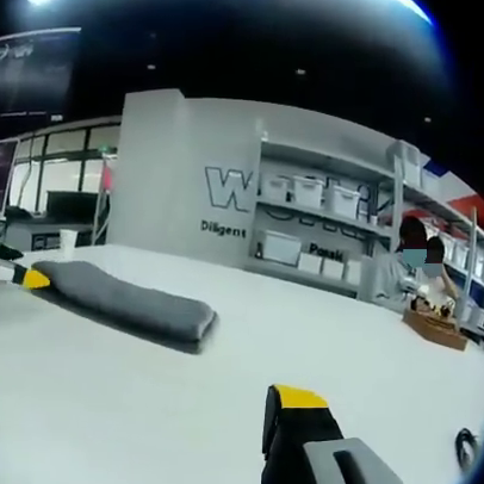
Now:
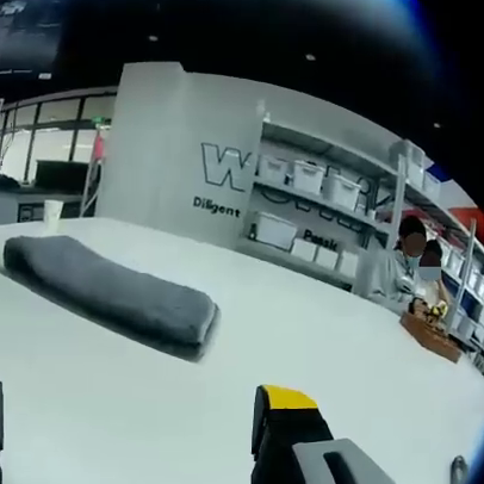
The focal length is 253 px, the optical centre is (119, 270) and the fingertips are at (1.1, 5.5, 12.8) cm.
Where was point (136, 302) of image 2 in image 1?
[145, 311]
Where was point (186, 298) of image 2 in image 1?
[188, 306]
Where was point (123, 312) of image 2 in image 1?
[134, 319]
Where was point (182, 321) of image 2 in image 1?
[185, 323]
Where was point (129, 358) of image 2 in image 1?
[140, 353]
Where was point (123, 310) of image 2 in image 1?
[134, 317]
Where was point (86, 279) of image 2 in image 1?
[102, 294]
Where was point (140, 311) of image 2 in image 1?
[148, 318]
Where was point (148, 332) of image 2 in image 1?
[155, 333]
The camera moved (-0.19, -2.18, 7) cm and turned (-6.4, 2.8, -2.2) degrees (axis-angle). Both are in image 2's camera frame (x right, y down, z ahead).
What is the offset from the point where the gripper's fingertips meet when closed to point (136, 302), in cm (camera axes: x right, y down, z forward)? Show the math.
Match in image 1: (145, 311)
Lens distortion: small
Corrected for the turn = (145, 311) rotated by (6.4, -2.8, 2.2) degrees = (131, 283)
Parallax in y = 283 - 302 = -19 px
Pixels from centre = 283 - 270 = 13 px
Depth = (focal length * move down - pixels from centre * move ahead) / parallax = (253 * (-2.18) - 13 * 7) / (-19) = (-551.54 - 91) / (-19) = -642.54 / (-19) = 33.8 cm
Right of the camera = (x - centre x) * depth / focal length = (136 - 119) * 33.8 / 253 = 2.3 cm
Down from the camera = (y - centre y) * depth / focal length = (302 - 270) * 33.8 / 253 = 4.3 cm
Offset = (right, down, depth) - fingertips = (2.3, 4.3, 33.8) - (1.1, 5.5, 12.8) = (1.2, -1.2, 21.0) cm
Between the fingers? no
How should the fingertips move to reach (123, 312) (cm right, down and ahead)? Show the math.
Match in image 1: (134, 319)
Lens distortion: small
Corrected for the turn = (134, 319) rotated by (6.4, -2.8, 2.2) degrees = (120, 290)
Parallax in y = 290 - 312 = -22 px
Pixels from centre = 290 - 270 = 20 px
Depth = (focal length * move down - pixels from centre * move ahead) / parallax = (253 * (-2.18) - 20 * 7) / (-22) = (-551.54 - 140) / (-22) = -691.54 / (-22) = 31.4 cm
Right of the camera = (x - centre x) * depth / focal length = (123 - 119) * 31.4 / 253 = 0.5 cm
Down from the camera = (y - centre y) * depth / focal length = (312 - 270) * 31.4 / 253 = 5.2 cm
Offset = (right, down, depth) - fingertips = (0.5, 5.2, 31.4) - (1.1, 5.5, 12.8) = (-0.6, -0.3, 18.6) cm
Between the fingers? no
